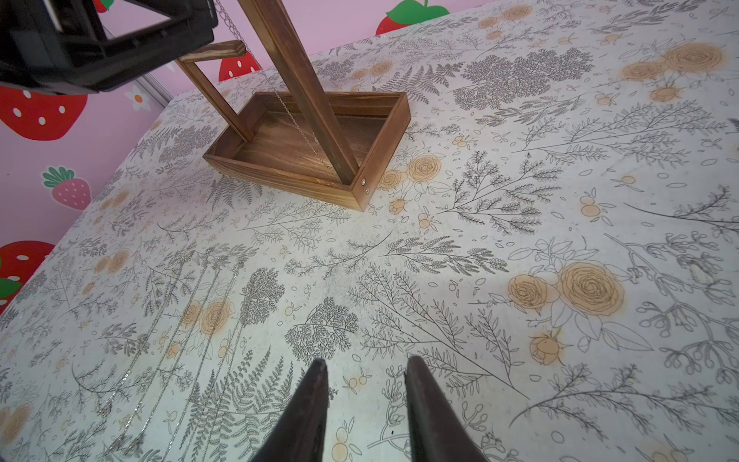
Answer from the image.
Report the horizontal and vertical correction that brings the gripper in line with the brown wooden jewelry display stand near (358,124).
1.3 centimetres left, 4.2 centimetres up
Along the approach direction, how far is the brown wooden jewelry display stand near (358,124) past the fingertips?
34.7 centimetres
